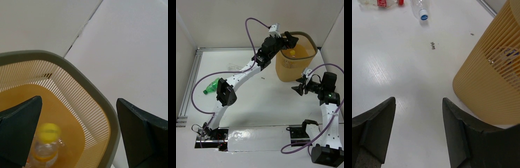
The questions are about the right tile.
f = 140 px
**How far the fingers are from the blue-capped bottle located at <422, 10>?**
414 millimeters.

